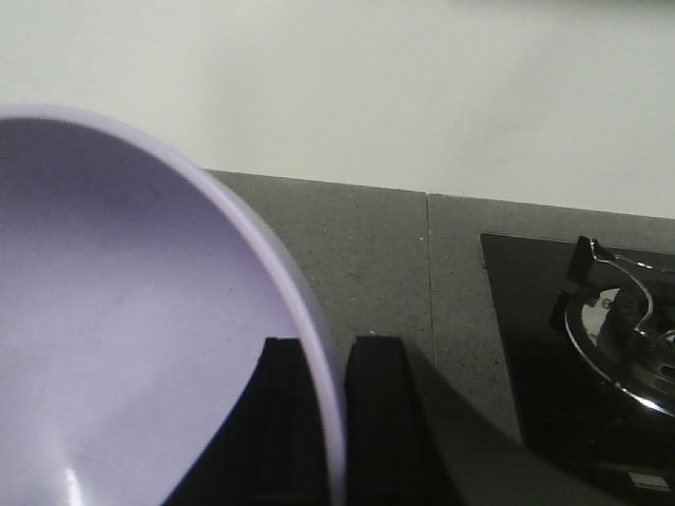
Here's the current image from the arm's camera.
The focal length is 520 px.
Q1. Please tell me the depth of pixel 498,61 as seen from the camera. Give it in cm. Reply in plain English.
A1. Measured from the camera, pixel 498,61 is 62.0 cm away.

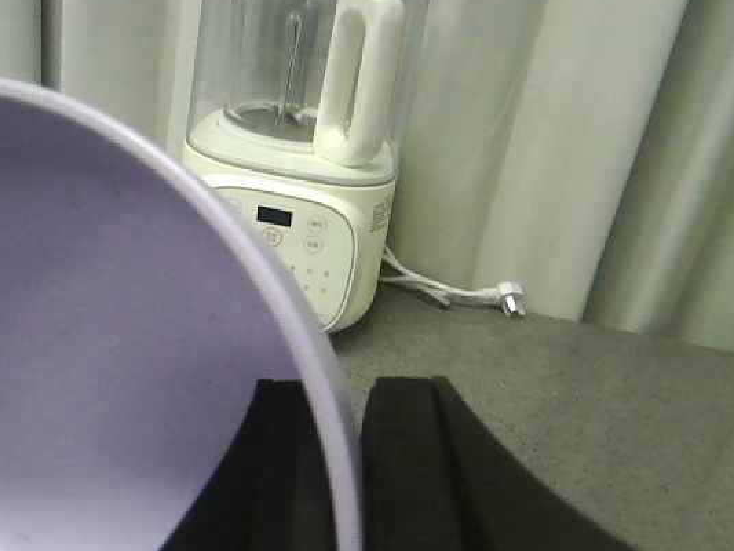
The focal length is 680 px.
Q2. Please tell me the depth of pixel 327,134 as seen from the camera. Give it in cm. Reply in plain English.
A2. Measured from the camera, pixel 327,134 is 60.4 cm away.

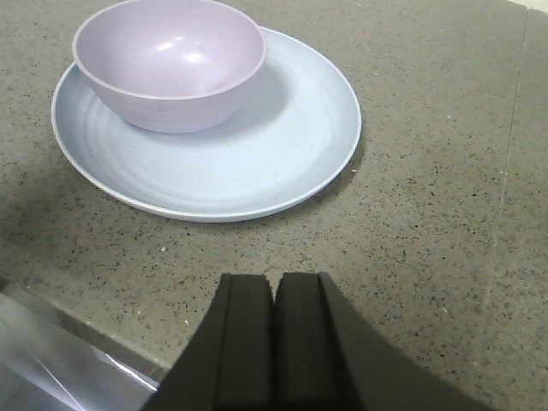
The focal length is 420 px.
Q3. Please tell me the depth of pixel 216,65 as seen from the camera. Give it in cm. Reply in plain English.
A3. Measured from the camera, pixel 216,65 is 36.0 cm away.

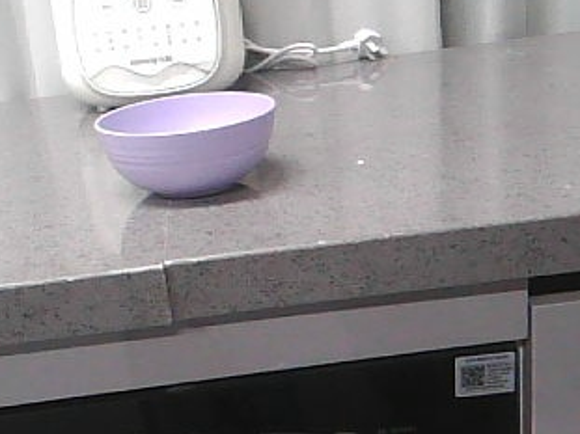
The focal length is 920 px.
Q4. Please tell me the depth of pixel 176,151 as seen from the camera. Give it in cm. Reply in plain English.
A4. Measured from the camera, pixel 176,151 is 62.6 cm away.

